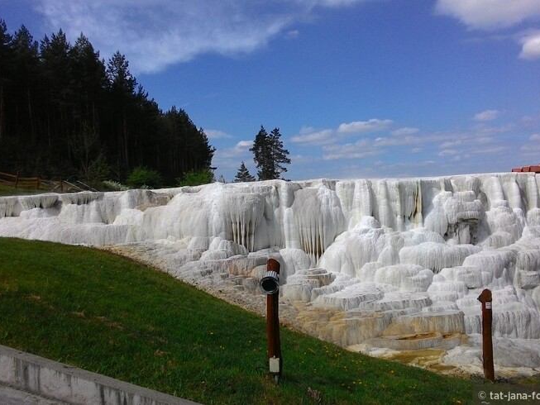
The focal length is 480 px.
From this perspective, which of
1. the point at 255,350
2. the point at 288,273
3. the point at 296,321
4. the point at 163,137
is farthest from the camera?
the point at 163,137

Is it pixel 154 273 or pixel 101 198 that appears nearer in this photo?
pixel 154 273

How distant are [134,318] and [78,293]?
1.41m

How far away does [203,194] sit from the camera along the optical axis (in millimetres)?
17858

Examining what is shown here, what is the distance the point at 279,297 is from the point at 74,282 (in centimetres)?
674

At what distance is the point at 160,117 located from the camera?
6881 cm

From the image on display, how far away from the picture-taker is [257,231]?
56.6 feet

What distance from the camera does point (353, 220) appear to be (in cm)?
1767

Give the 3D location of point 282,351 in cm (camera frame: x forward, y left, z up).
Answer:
(795, -21, -248)

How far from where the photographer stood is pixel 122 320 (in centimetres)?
758

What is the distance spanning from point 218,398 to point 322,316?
332 inches

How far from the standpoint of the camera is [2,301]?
7.17 m

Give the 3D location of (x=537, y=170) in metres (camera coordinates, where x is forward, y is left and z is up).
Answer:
(26.58, -14.98, 1.78)

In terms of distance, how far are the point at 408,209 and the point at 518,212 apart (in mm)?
4424

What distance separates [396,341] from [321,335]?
1.96m

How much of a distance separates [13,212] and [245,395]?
16.4 metres

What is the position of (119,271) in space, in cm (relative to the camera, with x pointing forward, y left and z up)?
(1203, 377, -173)

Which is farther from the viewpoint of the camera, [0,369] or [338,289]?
[338,289]

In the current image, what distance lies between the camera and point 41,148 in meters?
44.8

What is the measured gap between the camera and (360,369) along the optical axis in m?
8.12

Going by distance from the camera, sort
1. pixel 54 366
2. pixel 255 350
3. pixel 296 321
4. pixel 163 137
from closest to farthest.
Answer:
1. pixel 54 366
2. pixel 255 350
3. pixel 296 321
4. pixel 163 137

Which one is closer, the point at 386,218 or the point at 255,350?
the point at 255,350

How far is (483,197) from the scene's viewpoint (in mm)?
18812
